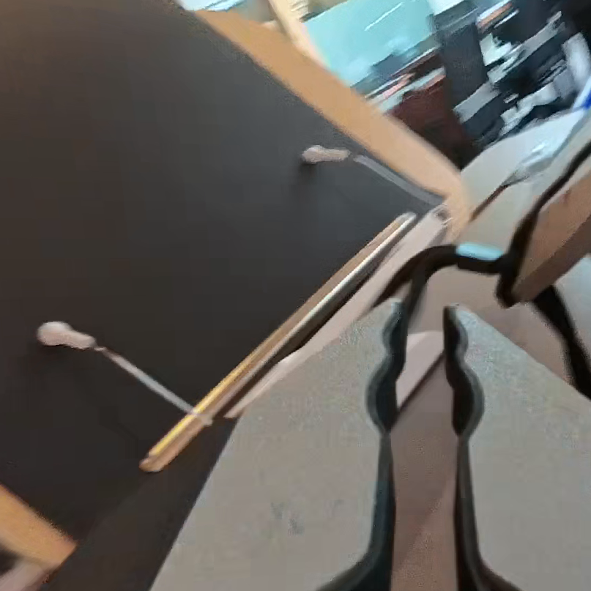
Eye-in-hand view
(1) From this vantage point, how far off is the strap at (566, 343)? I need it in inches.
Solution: Approximately 7.4 inches.
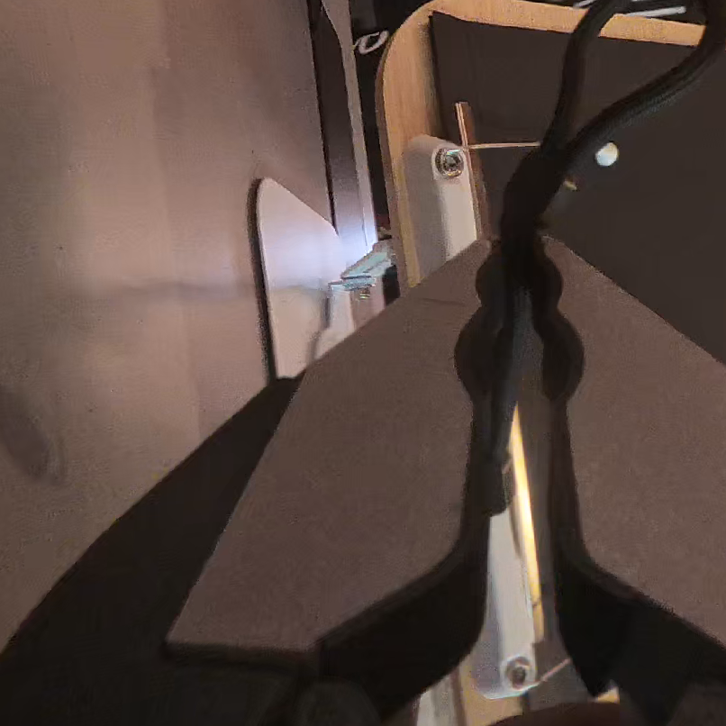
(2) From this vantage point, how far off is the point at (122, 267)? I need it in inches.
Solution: Approximately 8.8 inches.
